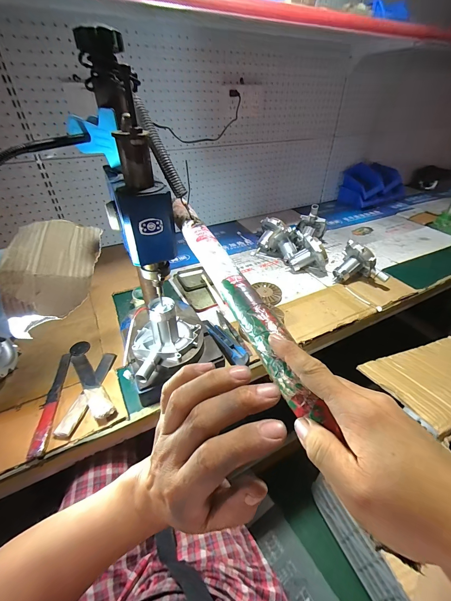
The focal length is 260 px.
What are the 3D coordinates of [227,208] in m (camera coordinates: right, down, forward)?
(0.009, -0.419, 1.194)

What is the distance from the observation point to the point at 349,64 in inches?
40.76

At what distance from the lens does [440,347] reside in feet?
2.109

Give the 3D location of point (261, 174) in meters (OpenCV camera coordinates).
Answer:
(0.163, -0.563, 1.173)

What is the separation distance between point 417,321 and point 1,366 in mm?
1905

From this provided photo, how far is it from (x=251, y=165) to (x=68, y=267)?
1016 mm

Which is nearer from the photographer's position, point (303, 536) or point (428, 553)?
point (428, 553)

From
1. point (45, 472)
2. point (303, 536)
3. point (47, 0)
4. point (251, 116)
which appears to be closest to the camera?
point (45, 472)

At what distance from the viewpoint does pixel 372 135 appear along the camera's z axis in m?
1.309

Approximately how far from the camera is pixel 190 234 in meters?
0.365

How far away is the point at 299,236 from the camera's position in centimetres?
93.1

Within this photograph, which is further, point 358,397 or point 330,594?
point 330,594

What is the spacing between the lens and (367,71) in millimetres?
1078

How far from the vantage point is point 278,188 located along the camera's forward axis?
1.250m

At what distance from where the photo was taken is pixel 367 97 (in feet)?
3.797

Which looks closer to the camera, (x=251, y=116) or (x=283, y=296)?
(x=283, y=296)

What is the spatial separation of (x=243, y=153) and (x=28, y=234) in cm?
95.8

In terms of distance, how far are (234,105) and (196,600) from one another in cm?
122.5

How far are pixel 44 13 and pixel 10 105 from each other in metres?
0.239

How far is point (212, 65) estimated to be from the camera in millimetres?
858

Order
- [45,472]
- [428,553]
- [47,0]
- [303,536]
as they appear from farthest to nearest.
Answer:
[303,536]
[47,0]
[45,472]
[428,553]

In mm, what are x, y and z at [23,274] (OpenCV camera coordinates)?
(-234, -30, 304)

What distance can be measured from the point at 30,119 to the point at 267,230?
822 mm
